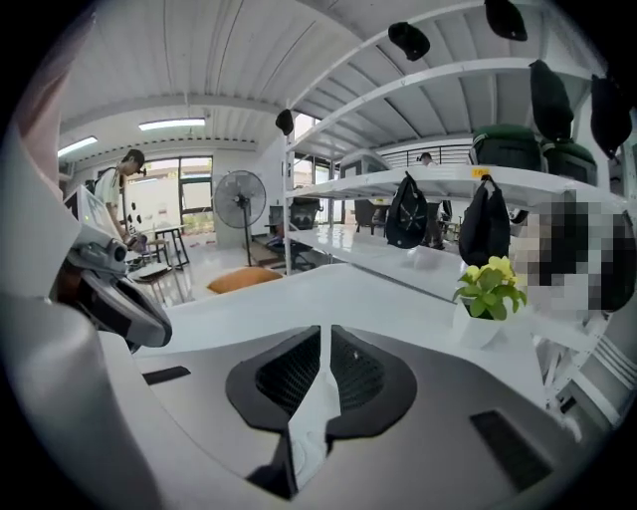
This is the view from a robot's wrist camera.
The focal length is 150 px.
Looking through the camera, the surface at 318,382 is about 16.5 centimetres away.
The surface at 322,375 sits 17.5 centimetres from the camera.
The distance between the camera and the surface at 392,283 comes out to 43.1 centimetres.
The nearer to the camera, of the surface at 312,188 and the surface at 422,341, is the surface at 422,341.
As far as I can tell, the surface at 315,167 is 464.8 centimetres from the camera.
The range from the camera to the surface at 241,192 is 184.8 centimetres.
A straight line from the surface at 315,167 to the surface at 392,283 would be 518.8 centimetres long.
